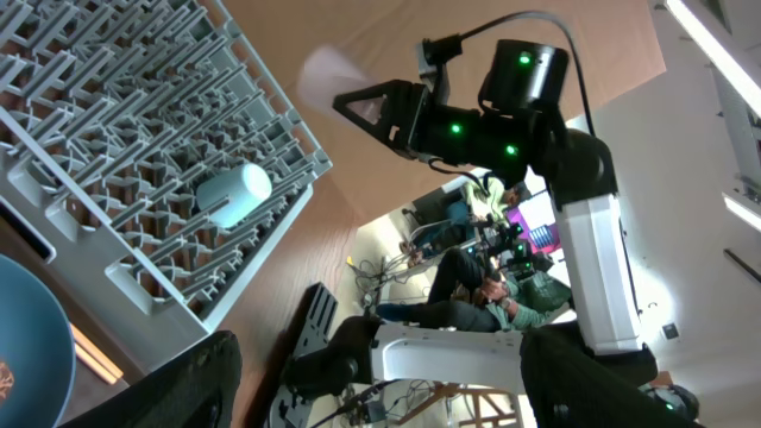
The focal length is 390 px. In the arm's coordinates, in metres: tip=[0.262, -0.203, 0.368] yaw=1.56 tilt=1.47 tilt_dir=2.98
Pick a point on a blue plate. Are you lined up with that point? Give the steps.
Blue plate: at (36, 333)
Spot straight below the gripper: below the picture
Offset right in the picture ≈ -0.004 m
Offset up in the picture ≈ 0.139 m
Picture right, in the arm's axes = (cos(yaw), sin(yaw)) = (cos(1.56), sin(1.56)) = (0.011, 1.000)
Picture up, in the arm's axes = (-sin(yaw), cos(yaw)) = (-1.000, 0.011)
Move = offset right * picture right + offset up * picture up = -0.004 * (0.011, 1.000) + 0.139 * (-1.000, 0.011) = (-0.139, -0.002) m
New position = tip + move = (0.262, -0.203) + (-0.139, -0.002) = (0.123, -0.205) m
Distance to move = sqrt((-0.139)^2 + (-0.002)^2) = 0.139 m
Lined up (within 0.02 m)? 0.139 >= 0.02, so no
